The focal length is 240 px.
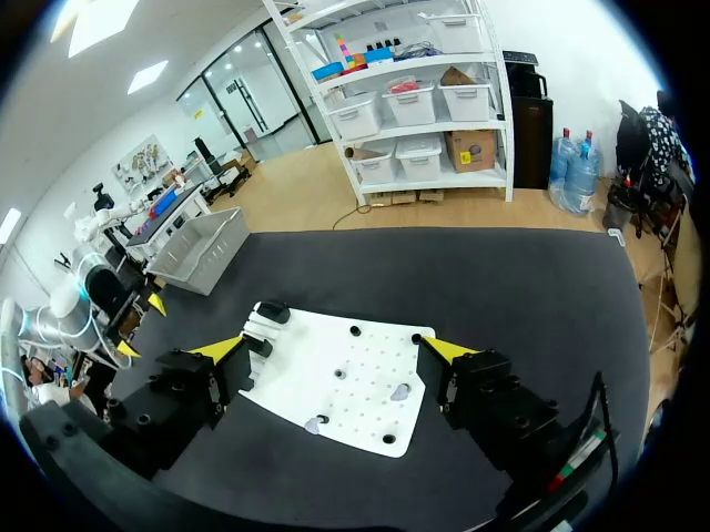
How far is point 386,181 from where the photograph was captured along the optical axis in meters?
1.63

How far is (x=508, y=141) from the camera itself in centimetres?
102.0

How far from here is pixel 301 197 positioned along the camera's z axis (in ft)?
7.75

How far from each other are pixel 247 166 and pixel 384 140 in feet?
10.17

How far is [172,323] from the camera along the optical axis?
0.47m

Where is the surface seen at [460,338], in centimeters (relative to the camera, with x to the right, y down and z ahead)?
(14.0, 9.4, 23.9)

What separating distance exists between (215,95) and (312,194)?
3297 millimetres

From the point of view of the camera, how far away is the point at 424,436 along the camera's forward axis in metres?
0.18

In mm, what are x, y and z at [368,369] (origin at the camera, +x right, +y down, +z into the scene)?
(32, 131, 254)

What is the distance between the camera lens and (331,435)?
21.1 cm

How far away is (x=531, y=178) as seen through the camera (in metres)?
1.20

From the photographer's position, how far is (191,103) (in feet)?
10.89

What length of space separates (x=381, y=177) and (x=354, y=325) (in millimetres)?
1502

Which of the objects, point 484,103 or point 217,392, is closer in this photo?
point 217,392

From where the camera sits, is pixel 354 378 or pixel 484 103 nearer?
pixel 354 378

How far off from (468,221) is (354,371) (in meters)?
1.40

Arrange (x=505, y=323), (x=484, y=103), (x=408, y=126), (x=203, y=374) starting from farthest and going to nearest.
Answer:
(x=408, y=126)
(x=484, y=103)
(x=505, y=323)
(x=203, y=374)

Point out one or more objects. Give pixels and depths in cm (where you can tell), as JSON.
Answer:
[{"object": "board", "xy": [343, 384], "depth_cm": 25.2}, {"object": "box", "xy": [201, 251]}]
